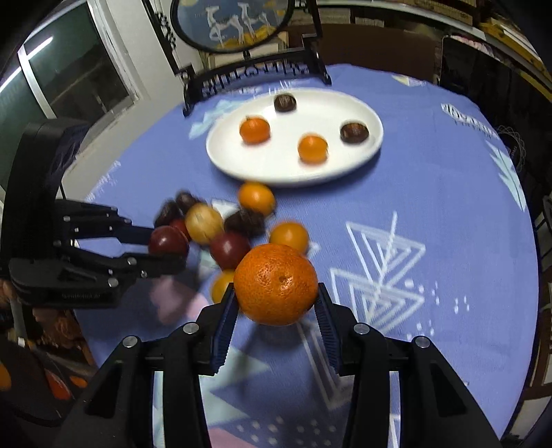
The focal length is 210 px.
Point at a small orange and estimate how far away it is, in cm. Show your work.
Position in the image: (313, 146)
Endpoints: (297, 149), (327, 149)
Size in pixels = 327 − 297 = 30 px
True size ≈ 3.5 cm
Depth = focal length × true size / size in pixels = 210 × 3.5 / 30 = 24.5 cm
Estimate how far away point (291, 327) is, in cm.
16.5
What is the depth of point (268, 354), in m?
0.155
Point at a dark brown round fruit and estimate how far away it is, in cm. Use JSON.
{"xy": [353, 132], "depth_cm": 24.7}
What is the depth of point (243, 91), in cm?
47.6
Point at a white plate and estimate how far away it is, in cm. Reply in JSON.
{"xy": [273, 162], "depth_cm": 26.8}
